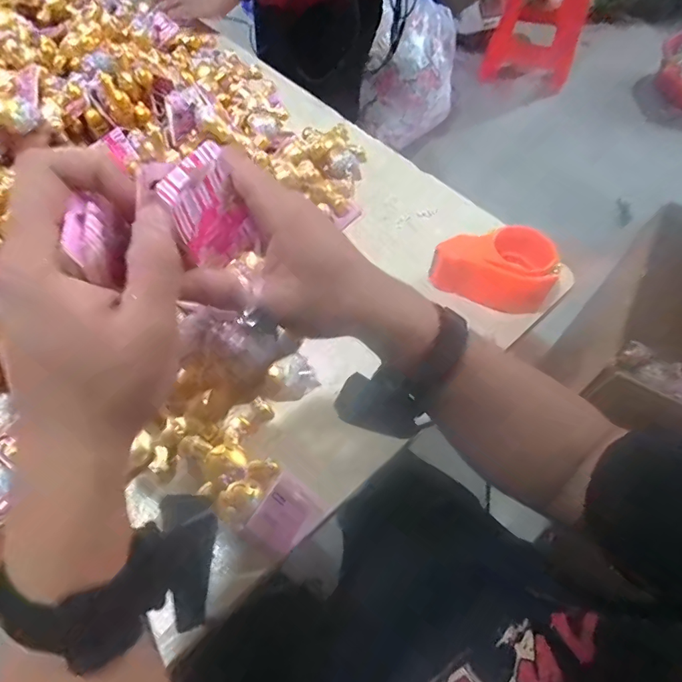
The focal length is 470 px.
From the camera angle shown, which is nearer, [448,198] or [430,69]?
[448,198]

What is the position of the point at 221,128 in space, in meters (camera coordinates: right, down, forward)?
(-0.153, -0.273, 0.597)

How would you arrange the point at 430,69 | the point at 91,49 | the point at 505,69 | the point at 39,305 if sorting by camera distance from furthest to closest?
the point at 505,69 > the point at 430,69 > the point at 91,49 > the point at 39,305

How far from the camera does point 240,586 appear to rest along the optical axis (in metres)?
0.419

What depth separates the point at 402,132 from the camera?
5.867ft

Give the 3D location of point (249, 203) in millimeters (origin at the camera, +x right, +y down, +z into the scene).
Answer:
(-51, -76, 258)

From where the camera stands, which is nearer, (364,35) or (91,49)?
(91,49)

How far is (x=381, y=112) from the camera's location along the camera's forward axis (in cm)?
172.2

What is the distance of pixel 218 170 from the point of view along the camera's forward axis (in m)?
0.243

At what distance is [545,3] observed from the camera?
210.0 cm

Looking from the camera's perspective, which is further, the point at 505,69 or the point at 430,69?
the point at 505,69

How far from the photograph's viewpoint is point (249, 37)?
1.200m

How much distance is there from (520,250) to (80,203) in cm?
54.6

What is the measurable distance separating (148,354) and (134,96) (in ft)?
2.066

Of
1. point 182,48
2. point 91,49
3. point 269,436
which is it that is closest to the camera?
point 269,436

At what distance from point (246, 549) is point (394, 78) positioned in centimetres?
163.6

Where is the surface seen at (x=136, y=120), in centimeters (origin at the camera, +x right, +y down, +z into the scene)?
(-27.9, -30.1, 63.7)

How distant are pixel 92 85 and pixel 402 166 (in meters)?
0.456

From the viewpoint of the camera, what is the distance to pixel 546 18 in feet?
7.168

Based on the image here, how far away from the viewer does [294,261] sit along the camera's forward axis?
262mm

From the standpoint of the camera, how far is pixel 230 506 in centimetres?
42.5

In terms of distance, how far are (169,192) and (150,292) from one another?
5.2 cm

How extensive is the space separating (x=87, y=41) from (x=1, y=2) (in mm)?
153
